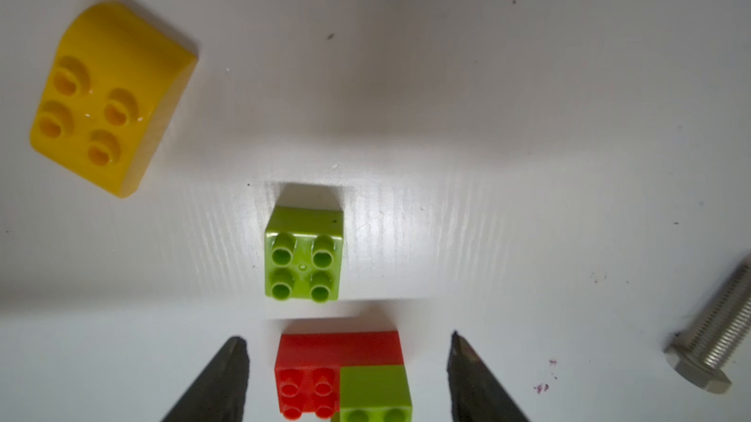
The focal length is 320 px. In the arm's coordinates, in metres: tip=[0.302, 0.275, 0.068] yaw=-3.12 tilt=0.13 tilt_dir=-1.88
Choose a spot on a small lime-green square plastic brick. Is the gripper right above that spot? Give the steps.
Small lime-green square plastic brick: pixel (304, 233)
Going straight down, the gripper lands at: (345, 270)
Offset right in the image ≈ -0.017 m
Offset up in the image ≈ 0.017 m
Image right, in the arm's axes = (cos(yaw), sin(yaw)) = (cos(-3.12), sin(-3.12)) = (-1.000, -0.022)
Image up, in the arm's axes = (-sin(yaw), cos(yaw)) = (0.022, -1.000)
Move = offset right × image right + offset up × image up = -0.017 × (-1.000, -0.022) + 0.017 × (0.022, -1.000) = (0.017, -0.017) m
New position = tip + move = (0.302, 0.275) + (0.017, -0.017) = (0.319, 0.258) m
Length of the move = √(0.017² + (-0.017)²) = 0.024 m
Lined up (within 0.02 m)? 0.024 ≥ 0.02, so no
